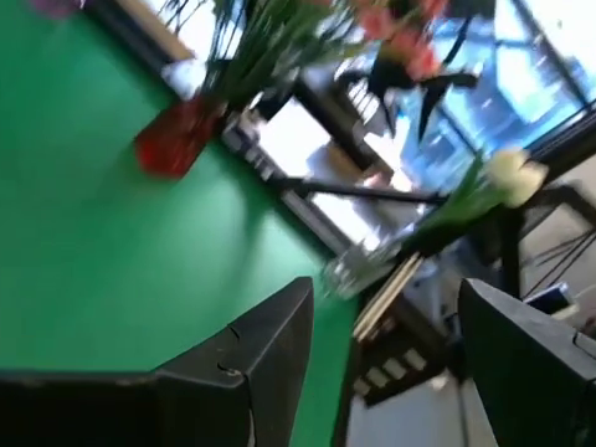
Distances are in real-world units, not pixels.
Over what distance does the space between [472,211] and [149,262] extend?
361 mm

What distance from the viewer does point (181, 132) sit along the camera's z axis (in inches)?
17.84

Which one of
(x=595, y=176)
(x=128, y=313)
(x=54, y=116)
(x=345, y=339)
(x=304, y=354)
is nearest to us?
(x=304, y=354)

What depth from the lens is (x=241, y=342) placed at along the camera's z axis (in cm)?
7.1

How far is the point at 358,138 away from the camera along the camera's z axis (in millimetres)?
907

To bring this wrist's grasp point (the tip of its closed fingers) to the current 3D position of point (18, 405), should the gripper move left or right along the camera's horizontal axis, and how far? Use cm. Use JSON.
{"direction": "left", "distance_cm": 4.6}

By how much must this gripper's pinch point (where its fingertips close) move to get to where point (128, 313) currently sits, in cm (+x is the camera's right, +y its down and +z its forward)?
(-16.6, 5.8, 25.4)

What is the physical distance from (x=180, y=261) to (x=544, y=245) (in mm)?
3596

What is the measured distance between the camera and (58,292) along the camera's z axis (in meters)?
0.33

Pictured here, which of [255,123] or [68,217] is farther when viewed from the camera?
[255,123]

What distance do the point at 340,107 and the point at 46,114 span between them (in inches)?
24.93

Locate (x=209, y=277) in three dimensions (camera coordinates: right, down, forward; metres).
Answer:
(-0.096, 0.059, 0.451)

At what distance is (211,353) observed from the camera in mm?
67

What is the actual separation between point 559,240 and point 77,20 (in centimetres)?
365.5

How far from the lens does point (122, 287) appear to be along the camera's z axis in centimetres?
37.2

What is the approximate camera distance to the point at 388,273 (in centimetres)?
61.2

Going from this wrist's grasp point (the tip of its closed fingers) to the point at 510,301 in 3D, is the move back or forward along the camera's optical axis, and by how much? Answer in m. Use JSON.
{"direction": "back", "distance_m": 0.024}

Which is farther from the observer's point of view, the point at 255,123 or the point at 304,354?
the point at 255,123

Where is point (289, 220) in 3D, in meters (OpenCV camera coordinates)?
(-0.011, -0.005, 0.634)

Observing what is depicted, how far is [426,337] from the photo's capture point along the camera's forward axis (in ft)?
2.30

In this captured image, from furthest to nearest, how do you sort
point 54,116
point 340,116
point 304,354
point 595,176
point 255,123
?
point 595,176 → point 340,116 → point 255,123 → point 54,116 → point 304,354

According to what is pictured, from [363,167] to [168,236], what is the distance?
571 millimetres

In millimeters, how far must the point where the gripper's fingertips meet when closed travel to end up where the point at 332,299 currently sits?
500

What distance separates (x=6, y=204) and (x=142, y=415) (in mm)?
376

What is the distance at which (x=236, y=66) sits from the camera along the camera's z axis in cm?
41.8

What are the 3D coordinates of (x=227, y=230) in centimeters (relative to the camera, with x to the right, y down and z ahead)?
(-8.6, 0.9, 51.6)

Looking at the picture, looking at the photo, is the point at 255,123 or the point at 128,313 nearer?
the point at 128,313
